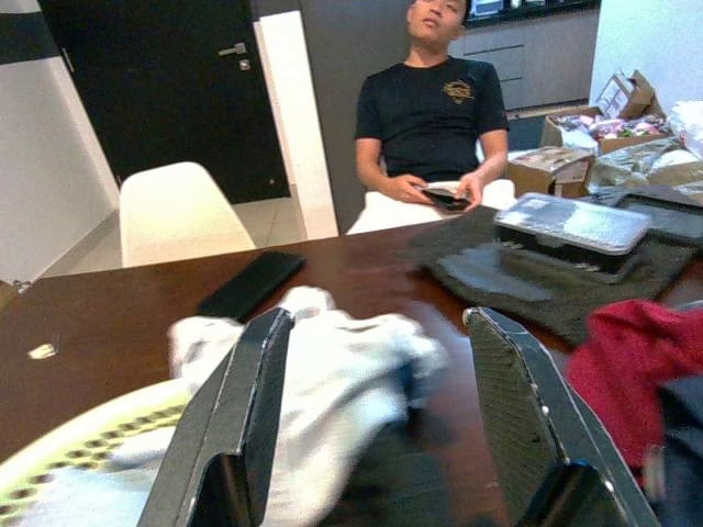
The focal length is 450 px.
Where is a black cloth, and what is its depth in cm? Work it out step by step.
Pixel: (428, 114)
Edges: (356, 130), (504, 112)
Apparent span = √((504 - 356)² + (130 - 112)²) = 149 px
Actual span ≈ 42.4 cm
Distance from the camera = focal length · actual span / apparent span = 450 · 42.4 / 149 = 128.1 cm
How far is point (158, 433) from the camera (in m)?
0.287
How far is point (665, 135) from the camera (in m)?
1.713
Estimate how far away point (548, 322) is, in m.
0.460
